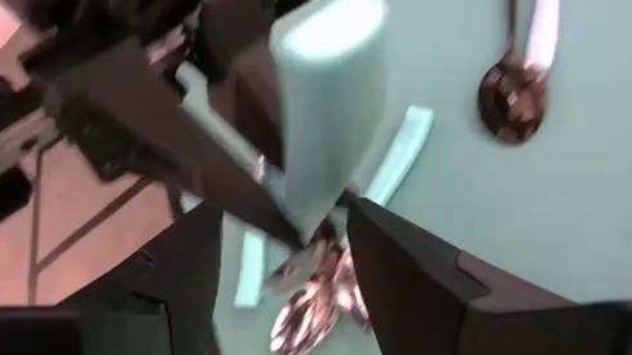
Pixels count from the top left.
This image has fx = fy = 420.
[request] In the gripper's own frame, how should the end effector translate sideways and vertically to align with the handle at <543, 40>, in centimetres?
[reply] 17.3 cm right / 2.9 cm up
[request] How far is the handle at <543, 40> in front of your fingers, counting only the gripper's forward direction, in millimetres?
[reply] 177 mm
